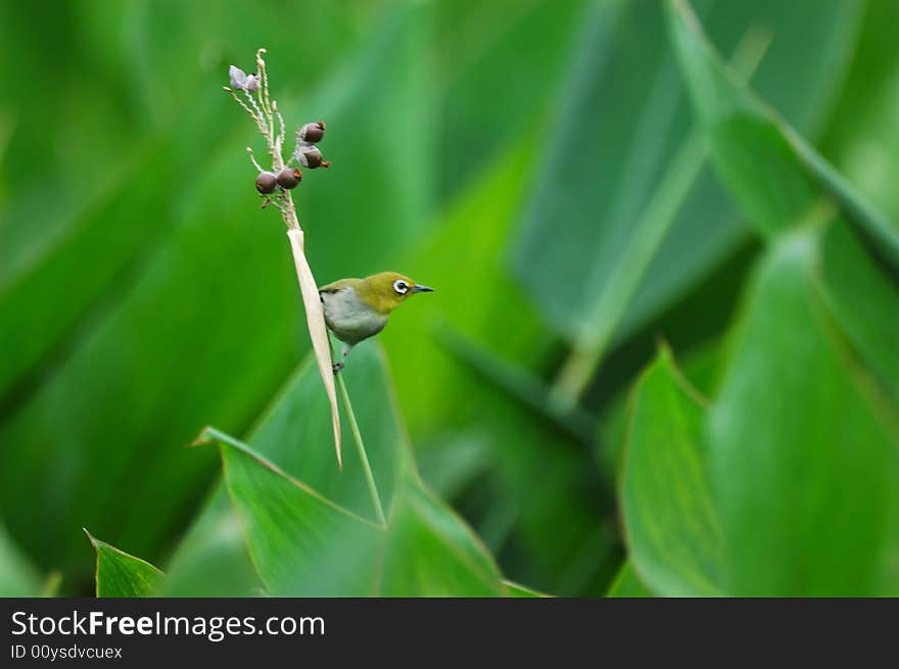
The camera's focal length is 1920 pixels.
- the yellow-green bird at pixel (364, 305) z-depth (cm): 104
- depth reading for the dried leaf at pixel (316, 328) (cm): 100
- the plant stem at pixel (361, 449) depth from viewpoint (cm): 109
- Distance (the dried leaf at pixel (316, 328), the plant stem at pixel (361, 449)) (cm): 11
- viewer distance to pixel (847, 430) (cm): 104
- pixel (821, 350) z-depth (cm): 105
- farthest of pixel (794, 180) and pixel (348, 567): pixel (794, 180)
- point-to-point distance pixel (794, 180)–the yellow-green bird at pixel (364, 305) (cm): 48
